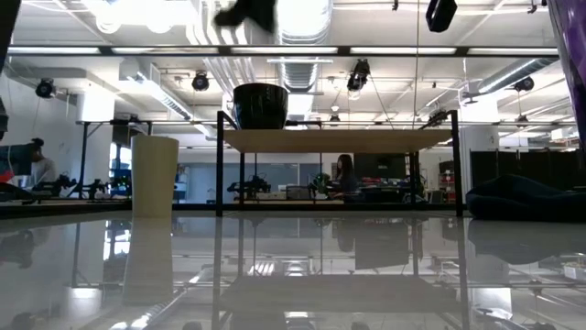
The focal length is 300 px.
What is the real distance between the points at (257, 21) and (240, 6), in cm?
8.7
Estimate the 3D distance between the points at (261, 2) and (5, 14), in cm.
36.4
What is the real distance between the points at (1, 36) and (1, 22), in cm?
1.8
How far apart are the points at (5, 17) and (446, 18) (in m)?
0.613
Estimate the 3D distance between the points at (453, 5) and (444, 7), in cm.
1.3
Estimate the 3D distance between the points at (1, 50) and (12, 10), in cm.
6.0
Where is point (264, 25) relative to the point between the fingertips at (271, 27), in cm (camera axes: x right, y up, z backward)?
-1.3, -0.5, 1.8
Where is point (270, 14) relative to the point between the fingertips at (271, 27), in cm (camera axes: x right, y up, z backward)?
0.0, 1.7, 1.8
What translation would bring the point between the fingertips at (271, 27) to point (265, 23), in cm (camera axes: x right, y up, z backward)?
-1.0, -0.5, 2.6
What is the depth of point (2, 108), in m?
0.407
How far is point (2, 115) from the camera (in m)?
0.411
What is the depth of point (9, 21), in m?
0.415
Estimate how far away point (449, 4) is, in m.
0.419
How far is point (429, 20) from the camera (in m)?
0.454
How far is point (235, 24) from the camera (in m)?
0.492
